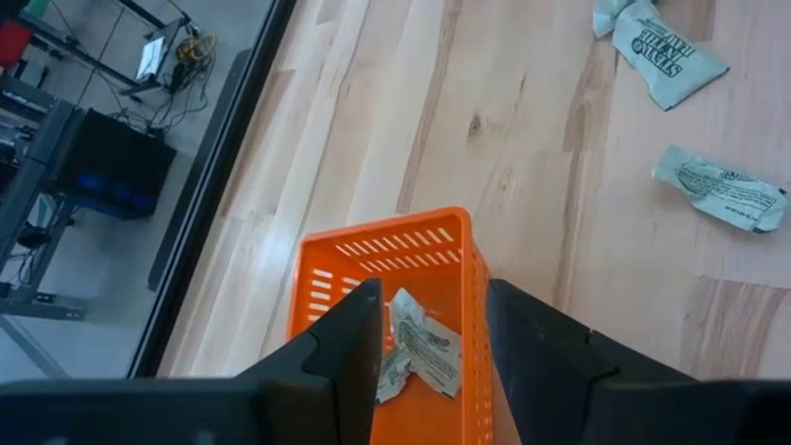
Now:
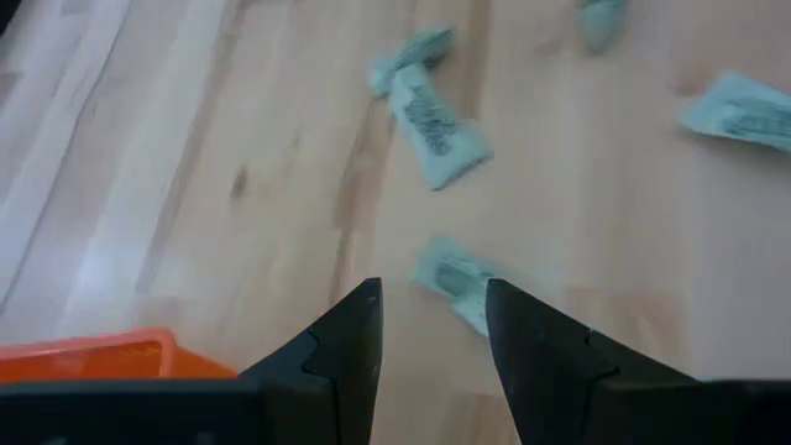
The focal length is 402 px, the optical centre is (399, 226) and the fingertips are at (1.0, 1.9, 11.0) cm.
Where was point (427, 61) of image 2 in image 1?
out of view
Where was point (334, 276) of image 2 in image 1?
[568, 188]
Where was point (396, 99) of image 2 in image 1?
[621, 35]
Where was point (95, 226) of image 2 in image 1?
[359, 171]
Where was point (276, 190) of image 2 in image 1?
[507, 127]
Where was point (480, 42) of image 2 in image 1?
out of view
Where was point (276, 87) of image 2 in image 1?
[500, 45]
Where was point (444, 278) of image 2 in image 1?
[684, 179]
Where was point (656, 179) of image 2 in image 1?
out of view
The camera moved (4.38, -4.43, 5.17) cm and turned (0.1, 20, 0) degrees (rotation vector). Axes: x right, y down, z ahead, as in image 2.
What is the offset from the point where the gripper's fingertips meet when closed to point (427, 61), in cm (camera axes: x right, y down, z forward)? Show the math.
Same point in image 1: out of view, so can't triangulate
Depth by eye ~ 21.0 cm
Right of the camera = (x - centre x) * depth / focal length = (427 - 399) * 21.0 / 402 = 1.5 cm
Down from the camera = (y - centre y) * depth / focal length = (61 - 226) * 21.0 / 402 = -8.6 cm
From the fingertips = (right, down, depth) - fingertips = (1.5, -8.6, 21.0) - (1.0, 1.9, 11.0) = (0.5, -10.5, 10.0) cm
Between the fingers? no
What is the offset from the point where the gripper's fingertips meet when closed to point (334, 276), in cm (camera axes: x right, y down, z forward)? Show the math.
Same point in image 1: (568, 188)
Lens distortion: small
Without the rotation = (568, 188) rotated by (-0.1, -20, 0) degrees = (419, 192)
Shift in x = 419 - 334 = 85 px
Pixels from centre = 419 - 399 = 20 px
Depth = (focal length * move right - pixels from centre * move ahead) / shift = (402 * 4.38 - 20 * 5.17) / 85 = (1760.76 - 103.4) / 85 = 1657.36 / 85 = 19.5 cm
Right of the camera = (x - centre x) * depth / focal length = (334 - 399) * 19.5 / 402 = -3.2 cm
Down from the camera = (y - centre y) * depth / focal length = (276 - 226) * 19.5 / 402 = 2.4 cm
From the fingertips = (right, down, depth) - fingertips = (-3.2, 2.4, 19.5) - (1.0, 1.9, 11.0) = (-4.2, 0.5, 8.5) cm
Between the fingers? no
